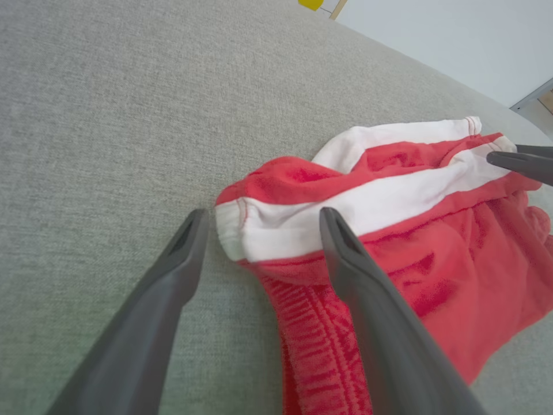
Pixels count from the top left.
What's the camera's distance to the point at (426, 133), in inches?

9.4 inches

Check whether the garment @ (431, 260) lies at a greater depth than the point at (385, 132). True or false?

False

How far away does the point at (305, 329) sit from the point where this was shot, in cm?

11.4 centimetres

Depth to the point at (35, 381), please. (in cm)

8.1 centimetres

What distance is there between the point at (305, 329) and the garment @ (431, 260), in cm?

8.7 centimetres

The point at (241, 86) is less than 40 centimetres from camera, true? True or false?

True

